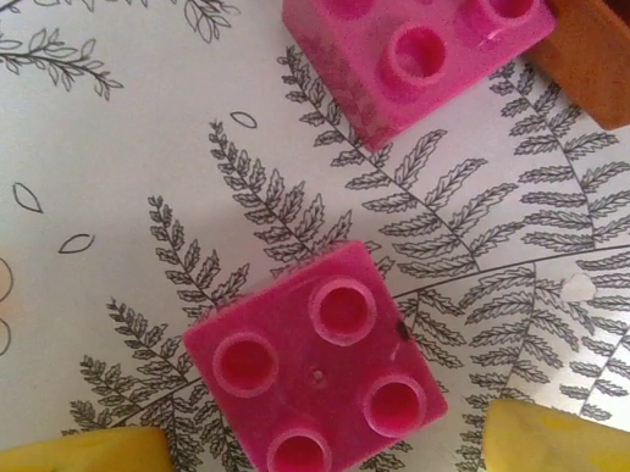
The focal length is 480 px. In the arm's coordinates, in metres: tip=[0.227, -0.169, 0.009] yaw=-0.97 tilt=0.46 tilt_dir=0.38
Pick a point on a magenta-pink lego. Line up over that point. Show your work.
Magenta-pink lego: at (311, 366)
Where the gripper would land: (318, 428)
Error right in the picture ≈ -0.003 m
Error up in the picture ≈ 0.017 m
Picture right, in the arm's axes = (cos(yaw), sin(yaw)) = (cos(-0.97), sin(-0.97)) = (0.565, -0.825)
Picture up, in the arm's axes = (-sin(yaw), cos(yaw)) = (0.825, 0.565)
Move = error right * picture right + error up * picture up = -0.003 * (0.565, -0.825) + 0.017 * (0.825, 0.565) = (0.012, 0.012) m
New position = tip + move = (0.227, -0.169) + (0.012, 0.012) = (0.239, -0.157) m
Distance to move = sqrt(0.012^2 + 0.012^2) = 0.017 m
Lined up before moving (within 0.02 m)? 0.017 < 0.02, so yes
